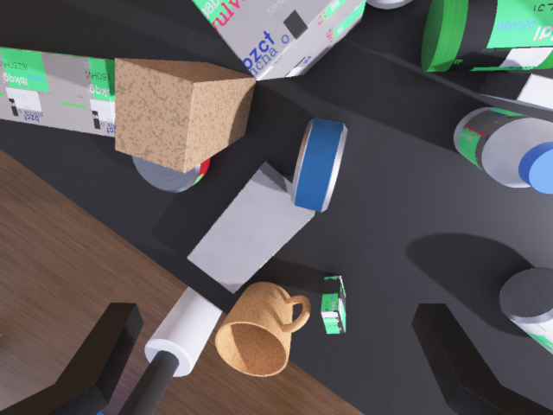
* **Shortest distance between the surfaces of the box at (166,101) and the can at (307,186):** 68 mm
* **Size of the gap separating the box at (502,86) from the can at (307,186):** 116 mm
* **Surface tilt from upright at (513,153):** 26 deg
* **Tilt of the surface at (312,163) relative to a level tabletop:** 18 deg
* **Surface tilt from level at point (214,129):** 90 deg
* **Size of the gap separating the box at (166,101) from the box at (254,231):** 37 mm
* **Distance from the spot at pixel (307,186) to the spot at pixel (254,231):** 117 mm
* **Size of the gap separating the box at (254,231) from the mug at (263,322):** 11 mm
